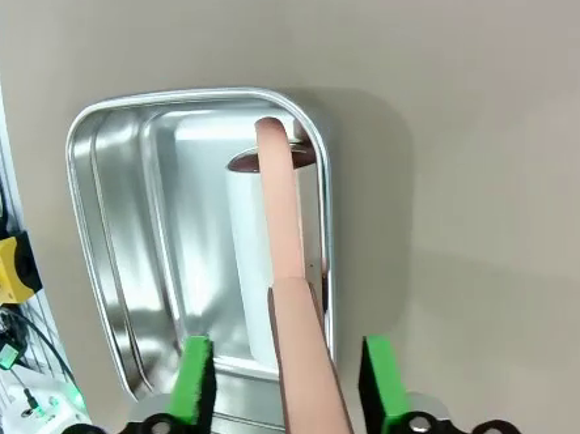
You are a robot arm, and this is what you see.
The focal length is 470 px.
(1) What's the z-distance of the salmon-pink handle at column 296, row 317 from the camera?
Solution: 146 mm
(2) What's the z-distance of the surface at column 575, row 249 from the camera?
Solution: 203 mm
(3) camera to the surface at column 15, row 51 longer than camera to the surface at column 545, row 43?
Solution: Yes
